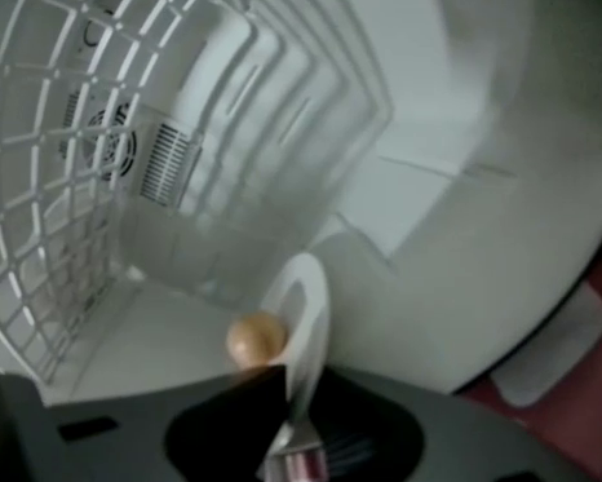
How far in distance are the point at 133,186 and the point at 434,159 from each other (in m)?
0.28

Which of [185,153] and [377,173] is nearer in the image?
[377,173]

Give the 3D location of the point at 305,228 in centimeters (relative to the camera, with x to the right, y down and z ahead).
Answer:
(0.5, -1.6, 23.4)

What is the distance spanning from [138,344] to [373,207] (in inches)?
11.20

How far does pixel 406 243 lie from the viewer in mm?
98

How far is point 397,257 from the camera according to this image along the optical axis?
0.10 metres

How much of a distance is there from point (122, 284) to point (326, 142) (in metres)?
0.32

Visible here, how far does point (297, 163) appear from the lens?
0.20 meters

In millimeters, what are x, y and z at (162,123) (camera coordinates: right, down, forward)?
(-141, -128, 166)

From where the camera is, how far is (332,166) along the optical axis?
0.21 m

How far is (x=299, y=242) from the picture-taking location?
233mm

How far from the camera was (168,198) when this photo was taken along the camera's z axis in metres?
0.20

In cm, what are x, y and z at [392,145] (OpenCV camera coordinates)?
(7.6, -8.2, 15.3)

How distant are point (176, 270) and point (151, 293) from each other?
0.05 meters

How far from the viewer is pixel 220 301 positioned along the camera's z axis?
10.86 inches

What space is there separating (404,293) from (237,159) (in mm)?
196

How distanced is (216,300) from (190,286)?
0.148 feet

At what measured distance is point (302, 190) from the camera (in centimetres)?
21.9

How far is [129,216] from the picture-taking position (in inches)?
7.89

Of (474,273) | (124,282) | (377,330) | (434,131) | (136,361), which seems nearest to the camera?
(474,273)

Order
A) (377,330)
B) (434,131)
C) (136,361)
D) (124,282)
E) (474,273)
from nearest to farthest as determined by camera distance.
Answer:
(474,273) → (377,330) → (434,131) → (136,361) → (124,282)

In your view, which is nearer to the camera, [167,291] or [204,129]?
[204,129]
